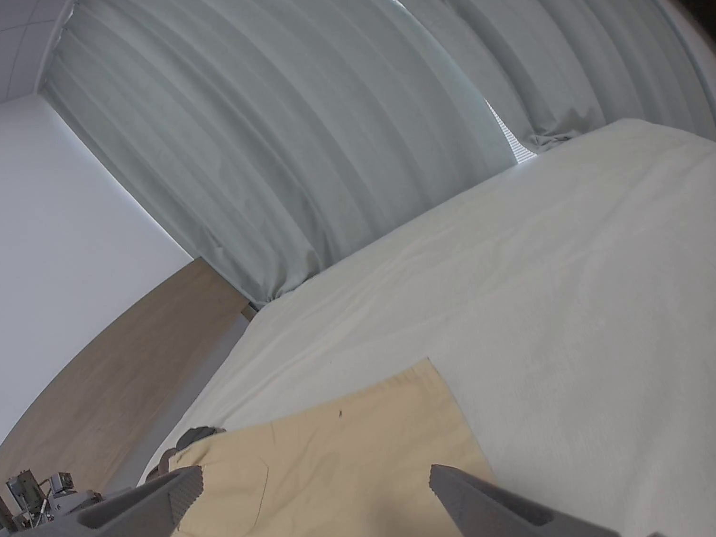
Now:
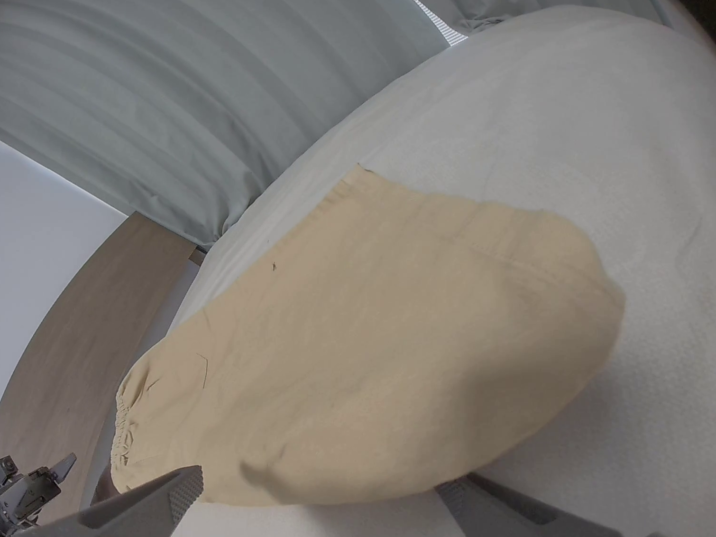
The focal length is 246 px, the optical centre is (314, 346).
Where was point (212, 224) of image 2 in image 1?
[268, 286]
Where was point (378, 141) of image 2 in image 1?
[443, 303]
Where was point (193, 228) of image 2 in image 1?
[250, 285]
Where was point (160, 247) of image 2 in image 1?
[217, 296]
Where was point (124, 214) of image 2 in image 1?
[189, 256]
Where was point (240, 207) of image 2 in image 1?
[297, 279]
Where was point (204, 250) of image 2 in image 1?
[255, 307]
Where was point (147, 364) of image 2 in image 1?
[208, 445]
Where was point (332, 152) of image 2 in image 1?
[397, 277]
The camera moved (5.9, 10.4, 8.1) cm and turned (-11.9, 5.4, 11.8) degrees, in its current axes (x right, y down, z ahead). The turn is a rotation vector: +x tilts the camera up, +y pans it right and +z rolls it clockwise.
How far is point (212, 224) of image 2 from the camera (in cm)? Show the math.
Same point in image 1: (268, 286)
Lens distortion: too large to triangulate
Estimated depth ≈ 110.8 cm
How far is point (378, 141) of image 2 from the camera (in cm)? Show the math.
Same point in image 1: (443, 303)
Lens distortion: too large to triangulate
Estimated depth ≈ 27.4 cm
